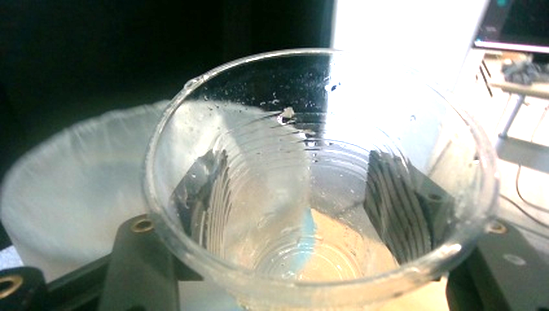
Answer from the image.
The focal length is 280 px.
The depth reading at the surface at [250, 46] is 1.5 m.
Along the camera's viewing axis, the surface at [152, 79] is 1.2 m out.
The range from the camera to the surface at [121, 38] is 1.0 m.
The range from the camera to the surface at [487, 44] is 1.3 m.
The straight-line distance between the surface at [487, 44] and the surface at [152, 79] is 1.5 m.
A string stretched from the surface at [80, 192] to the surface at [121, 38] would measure 1.0 m.
